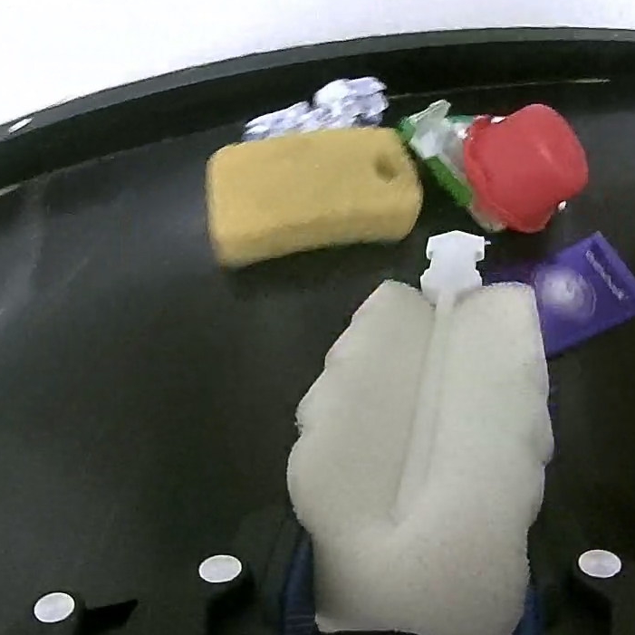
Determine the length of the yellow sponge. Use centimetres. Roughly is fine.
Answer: 11 centimeters
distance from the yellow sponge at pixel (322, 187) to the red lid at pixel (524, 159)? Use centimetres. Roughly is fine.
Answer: 10 centimeters
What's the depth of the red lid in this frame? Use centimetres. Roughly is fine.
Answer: 24 centimeters
